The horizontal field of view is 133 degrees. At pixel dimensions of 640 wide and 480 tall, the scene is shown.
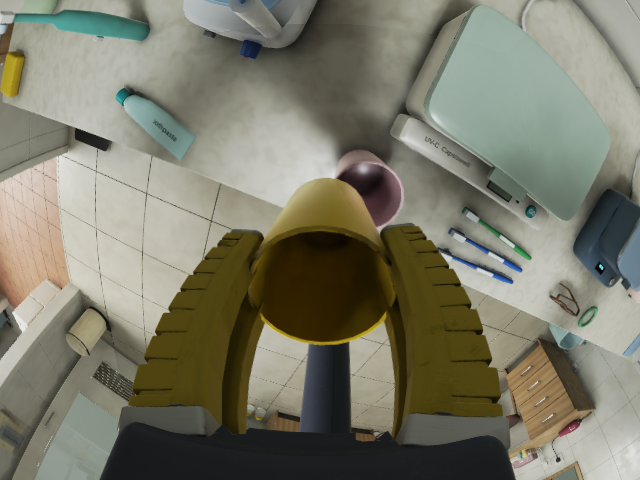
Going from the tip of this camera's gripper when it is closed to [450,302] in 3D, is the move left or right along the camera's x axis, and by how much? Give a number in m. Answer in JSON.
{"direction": "right", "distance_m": 0.041}

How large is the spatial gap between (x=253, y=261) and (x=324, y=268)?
8.6 cm

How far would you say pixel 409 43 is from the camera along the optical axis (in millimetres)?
257

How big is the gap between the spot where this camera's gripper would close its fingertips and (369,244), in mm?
42

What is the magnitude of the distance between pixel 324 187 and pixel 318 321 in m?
0.079

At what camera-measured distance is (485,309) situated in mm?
1486

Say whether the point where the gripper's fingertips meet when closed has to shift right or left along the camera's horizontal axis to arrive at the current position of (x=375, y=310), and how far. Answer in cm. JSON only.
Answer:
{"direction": "right", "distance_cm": 2.8}

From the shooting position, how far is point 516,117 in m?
0.209

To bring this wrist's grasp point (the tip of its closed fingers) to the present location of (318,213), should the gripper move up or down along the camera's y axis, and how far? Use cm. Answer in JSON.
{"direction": "up", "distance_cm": 2.6}

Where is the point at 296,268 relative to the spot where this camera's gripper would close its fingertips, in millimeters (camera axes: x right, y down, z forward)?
(-17, 5, 39)

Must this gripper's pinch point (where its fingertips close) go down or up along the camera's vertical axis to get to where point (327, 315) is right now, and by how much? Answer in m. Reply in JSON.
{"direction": "down", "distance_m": 0.030}

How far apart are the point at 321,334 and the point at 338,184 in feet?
0.309

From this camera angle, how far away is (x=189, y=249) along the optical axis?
1378 millimetres

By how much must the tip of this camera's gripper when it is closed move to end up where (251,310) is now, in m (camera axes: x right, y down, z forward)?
(-0.036, 0.020, -0.015)

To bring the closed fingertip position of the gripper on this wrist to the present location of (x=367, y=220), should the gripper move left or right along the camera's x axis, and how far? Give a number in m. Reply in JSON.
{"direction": "right", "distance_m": 0.022}

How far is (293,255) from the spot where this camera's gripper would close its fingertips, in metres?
0.051

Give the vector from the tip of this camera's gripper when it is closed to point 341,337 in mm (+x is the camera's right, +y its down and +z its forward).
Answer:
(10, 38, -4)

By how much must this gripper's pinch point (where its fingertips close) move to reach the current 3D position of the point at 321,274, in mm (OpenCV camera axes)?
(-1, 9, 44)

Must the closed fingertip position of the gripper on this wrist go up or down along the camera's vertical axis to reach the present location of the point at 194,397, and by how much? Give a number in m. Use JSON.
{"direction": "down", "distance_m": 0.026}

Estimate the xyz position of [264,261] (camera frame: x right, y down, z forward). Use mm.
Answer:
(-30, 12, 146)
